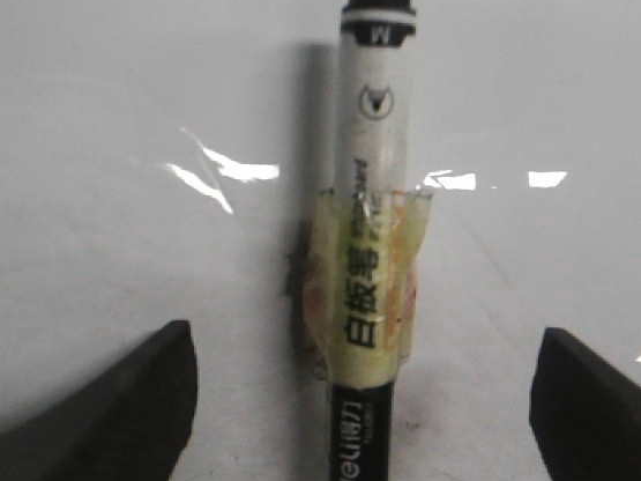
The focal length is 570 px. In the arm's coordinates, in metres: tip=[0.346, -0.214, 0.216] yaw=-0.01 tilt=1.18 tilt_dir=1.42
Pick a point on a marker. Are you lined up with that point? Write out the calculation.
Marker: at (378, 16)
Spot straight below the gripper: (356, 381)
Offset right in the image ≈ -0.017 m (measured in the arm's xy plane; from this camera angle, the point appears right of the landing spot)
Offset up in the image ≈ 0.042 m
Image right, in the arm's axes = (cos(yaw), sin(yaw)) = (cos(-0.01), sin(-0.01)) = (1.000, -0.010)
Image up, in the arm's axes = (-sin(yaw), cos(yaw)) = (0.010, 1.000)
Move = offset right × image right + offset up × image up = -0.017 × (1.000, -0.010) + 0.042 × (0.010, 1.000) = (-0.017, 0.042) m
Target = tip + move = (0.346, -0.214) + (-0.017, 0.042) = (0.329, -0.172) m
Distance to move = √((-0.017)² + 0.042²) = 0.045 m
Lined up (within 0.02 m)? 0.045 ≥ 0.02, so no
